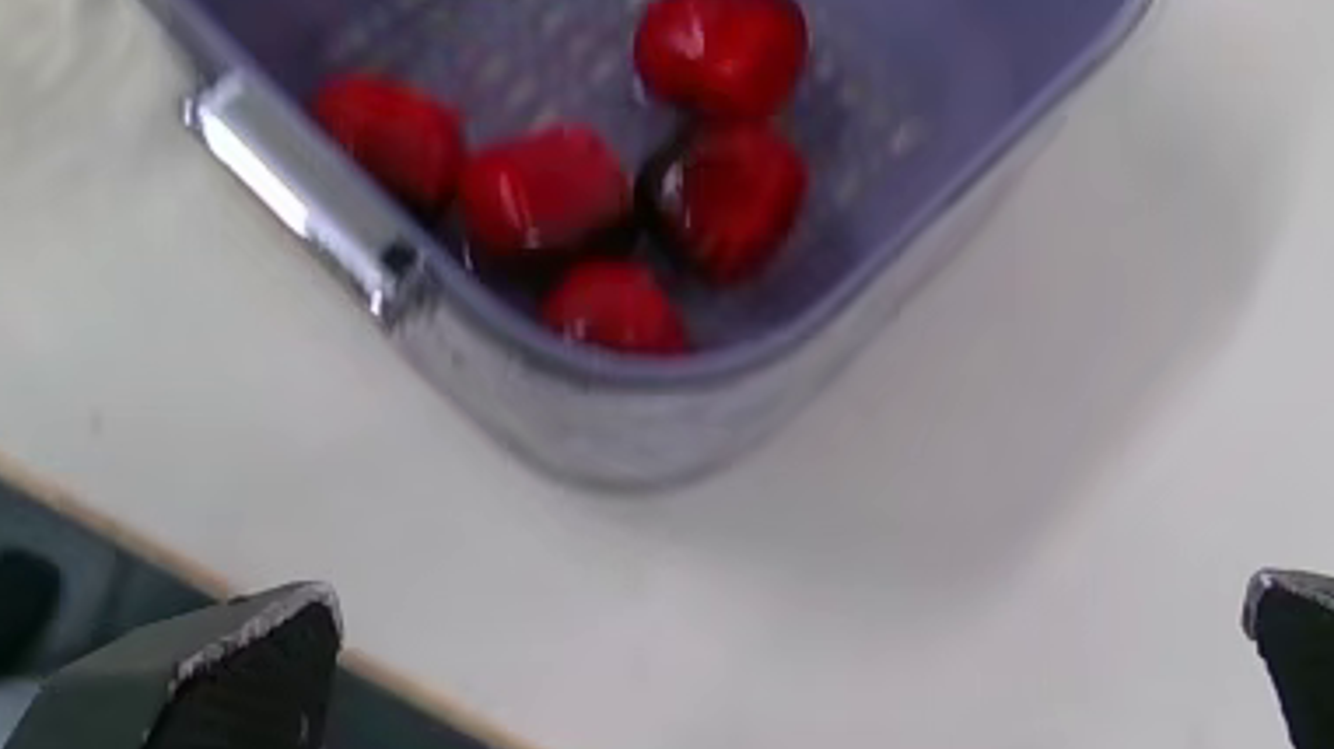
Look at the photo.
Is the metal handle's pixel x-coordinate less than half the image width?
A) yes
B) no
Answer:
A)
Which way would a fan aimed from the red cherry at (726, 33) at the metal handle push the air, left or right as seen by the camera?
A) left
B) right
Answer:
A)
